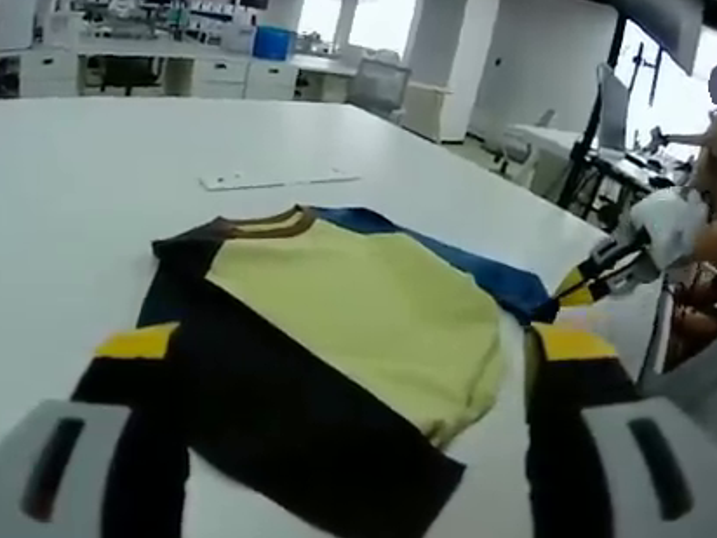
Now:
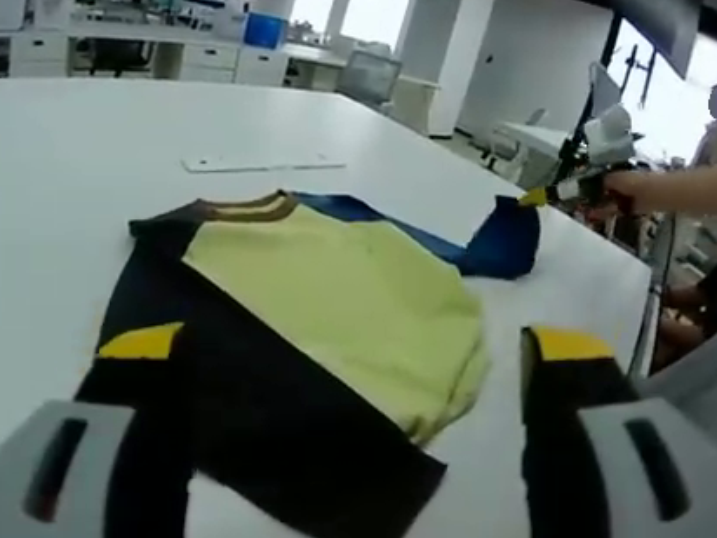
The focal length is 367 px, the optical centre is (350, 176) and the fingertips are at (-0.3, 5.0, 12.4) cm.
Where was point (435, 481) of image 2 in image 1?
[455, 481]
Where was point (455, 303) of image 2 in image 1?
[470, 311]
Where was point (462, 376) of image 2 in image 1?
[479, 381]
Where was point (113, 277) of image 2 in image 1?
[139, 299]
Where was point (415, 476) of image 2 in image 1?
[435, 477]
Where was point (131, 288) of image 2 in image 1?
[156, 308]
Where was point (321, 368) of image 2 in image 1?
[343, 377]
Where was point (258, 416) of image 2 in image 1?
[286, 425]
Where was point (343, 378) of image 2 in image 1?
[365, 386]
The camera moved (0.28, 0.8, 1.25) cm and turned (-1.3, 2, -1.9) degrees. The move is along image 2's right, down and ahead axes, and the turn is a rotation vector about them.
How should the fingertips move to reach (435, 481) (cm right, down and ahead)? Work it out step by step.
Same point in image 1: (455, 481)
Lens distortion: too large to triangulate
Depth ≈ 17.0 cm
Right of the camera ≈ 5.5 cm
Down from the camera ≈ 19.6 cm
Offset = (right, down, depth) - fingertips = (5.5, 19.6, 17.0) - (-0.3, 5.0, 12.4) = (5.8, 14.6, 4.6) cm
Would the fingertips close on that exact spot? no
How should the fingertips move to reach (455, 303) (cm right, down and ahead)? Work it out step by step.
Same point in image 1: (470, 311)
Lens distortion: too large to triangulate
Depth ≈ 34.1 cm
Right of the camera ≈ 10.4 cm
Down from the camera ≈ 12.7 cm
Offset = (right, down, depth) - fingertips = (10.4, 12.7, 34.1) - (-0.3, 5.0, 12.4) = (10.7, 7.7, 21.7) cm
Would the fingertips close on that exact spot? no
